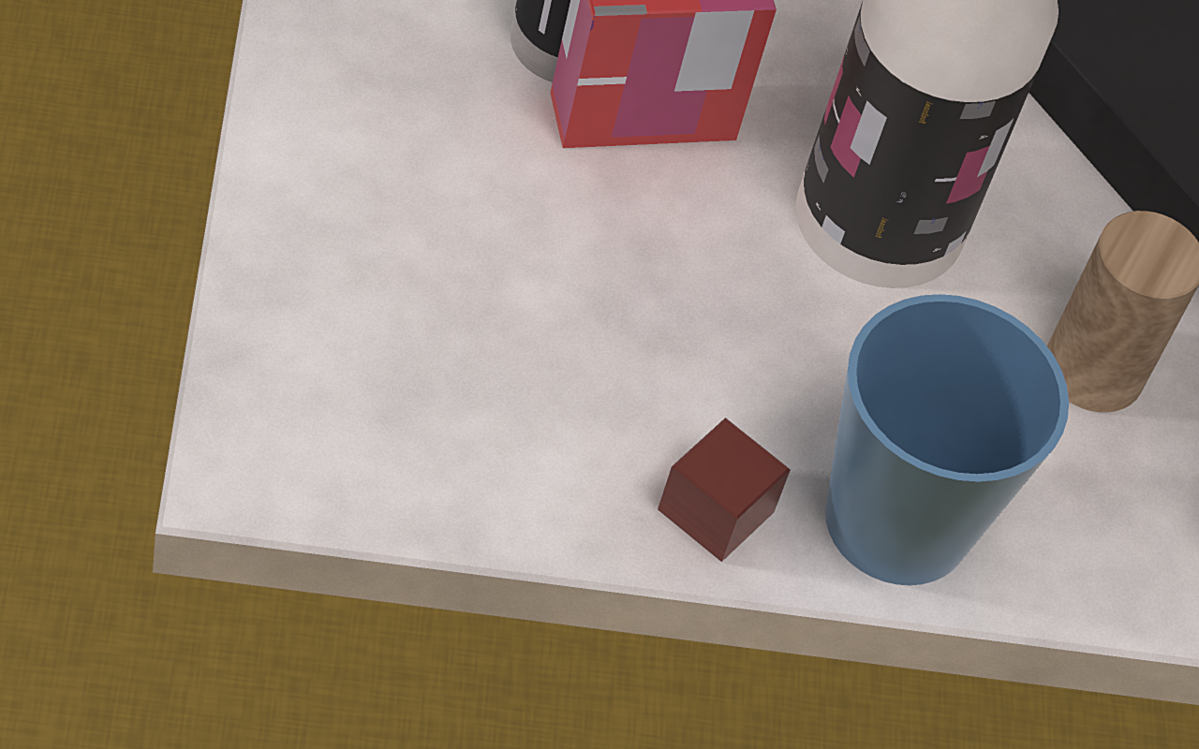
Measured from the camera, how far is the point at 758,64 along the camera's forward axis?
1.134 meters

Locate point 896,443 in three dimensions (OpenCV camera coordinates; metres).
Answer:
(0.107, 0.025, 1.085)

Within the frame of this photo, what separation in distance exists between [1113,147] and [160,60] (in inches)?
38.94

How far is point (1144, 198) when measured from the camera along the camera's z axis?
1173 millimetres

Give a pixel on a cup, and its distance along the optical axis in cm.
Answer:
(945, 416), 107.1 cm

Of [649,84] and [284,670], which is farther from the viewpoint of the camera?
[284,670]

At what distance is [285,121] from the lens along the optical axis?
3.747 feet

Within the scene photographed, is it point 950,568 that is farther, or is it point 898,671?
point 898,671

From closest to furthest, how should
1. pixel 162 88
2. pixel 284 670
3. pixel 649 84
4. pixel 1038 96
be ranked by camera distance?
pixel 649 84 < pixel 1038 96 < pixel 284 670 < pixel 162 88

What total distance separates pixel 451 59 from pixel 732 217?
0.418ft

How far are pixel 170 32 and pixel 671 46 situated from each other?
983 millimetres

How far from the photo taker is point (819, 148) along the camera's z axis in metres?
1.122

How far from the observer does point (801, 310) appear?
1.129 m

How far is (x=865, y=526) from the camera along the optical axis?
3.414 feet

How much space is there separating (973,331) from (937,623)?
0.105 meters

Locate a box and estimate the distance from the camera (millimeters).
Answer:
[658, 70], 1126 millimeters

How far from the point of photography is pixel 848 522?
41.34 inches

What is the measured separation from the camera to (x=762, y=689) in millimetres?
1818

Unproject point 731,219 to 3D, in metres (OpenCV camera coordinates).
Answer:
(0.050, -0.059, 1.149)
